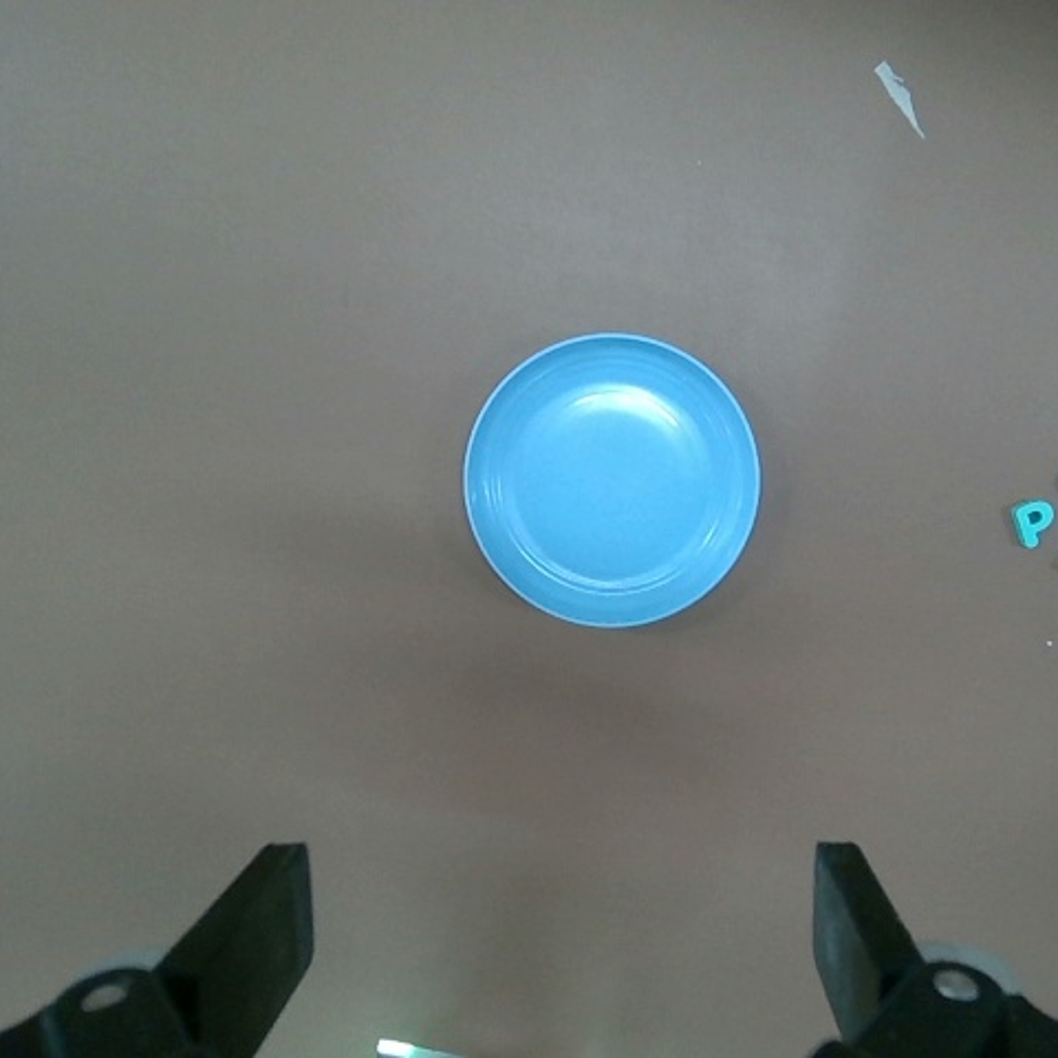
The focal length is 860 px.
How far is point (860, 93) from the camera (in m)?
0.550
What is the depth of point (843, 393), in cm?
58.7
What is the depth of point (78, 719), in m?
0.624
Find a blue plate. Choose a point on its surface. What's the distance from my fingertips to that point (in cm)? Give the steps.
Where the fingertips would meet: pixel (566, 861), depth ≈ 16.4 cm
Blue plate: pixel (609, 457), depth ≈ 58.6 cm
Forward = object depth - fingertip depth = 58.6 - 16.4 = 42.2 cm
Right of the fingertips ≈ 0.3 cm
Down from the fingertips ≈ -11.8 cm
Distance = √(forward² + right² + down²) = √(42.2² + 0.3² + (-11.8)²) = 43.8 cm
